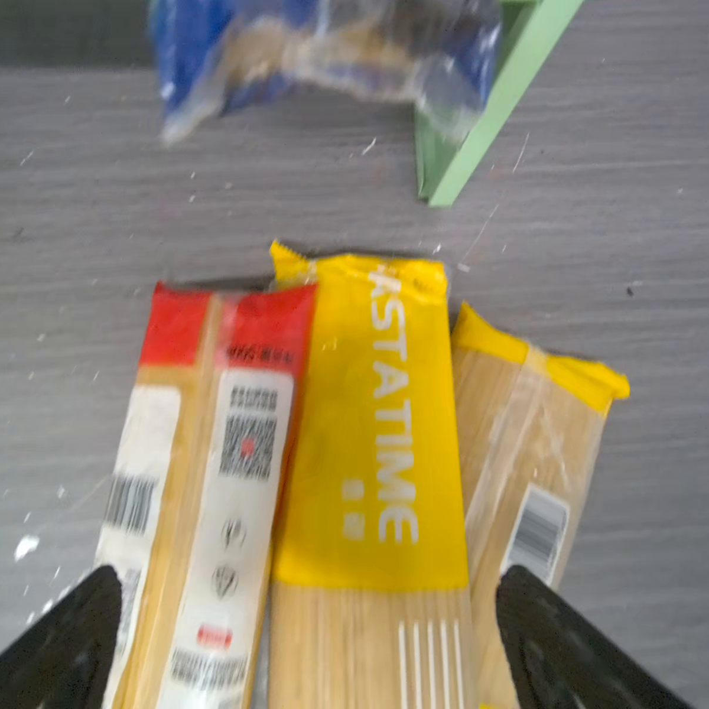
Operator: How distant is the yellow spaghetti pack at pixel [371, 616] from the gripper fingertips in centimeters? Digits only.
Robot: 7.0
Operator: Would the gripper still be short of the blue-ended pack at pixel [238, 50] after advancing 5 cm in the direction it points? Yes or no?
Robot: No.
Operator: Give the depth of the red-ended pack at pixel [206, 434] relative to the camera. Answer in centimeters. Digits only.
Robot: 16.9
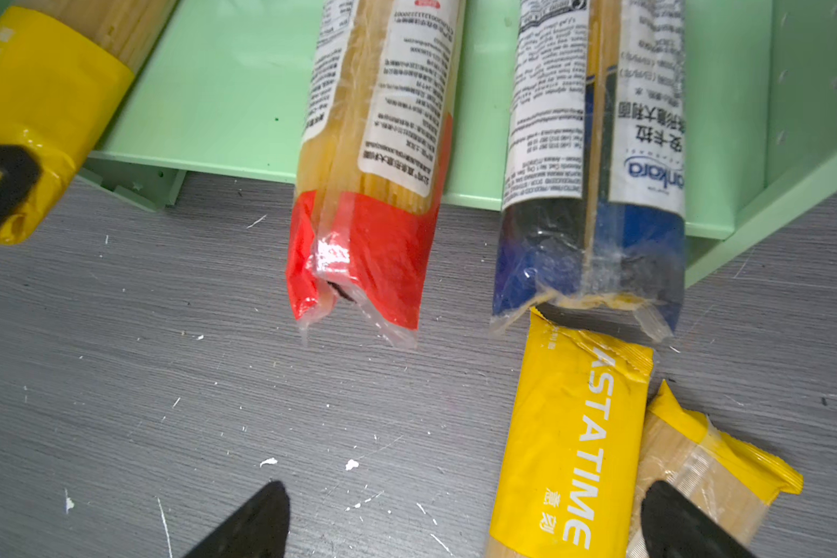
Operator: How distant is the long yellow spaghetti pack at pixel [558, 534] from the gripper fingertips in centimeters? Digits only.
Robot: 15.9
